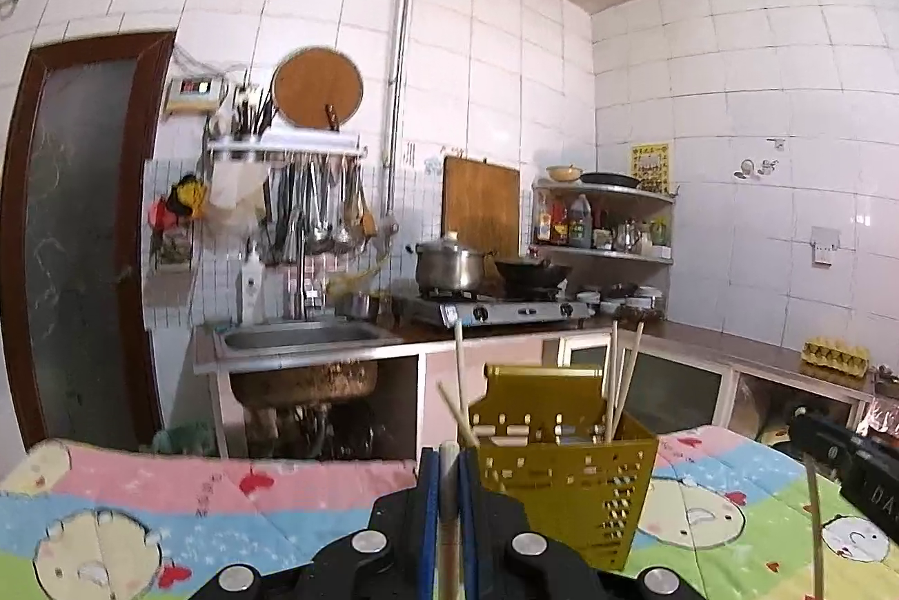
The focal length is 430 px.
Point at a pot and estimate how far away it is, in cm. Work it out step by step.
Location: (449, 264)
Edges: (417, 262), (483, 262)
Apparent size = 483 - 417 = 66 px
Physical size: about 23.2 cm
Distance = focal length * physical size / apparent size = 430 * 23.2 / 66 = 151.2 cm
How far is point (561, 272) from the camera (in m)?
1.643
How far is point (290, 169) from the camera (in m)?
1.340
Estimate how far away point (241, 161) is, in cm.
120.3
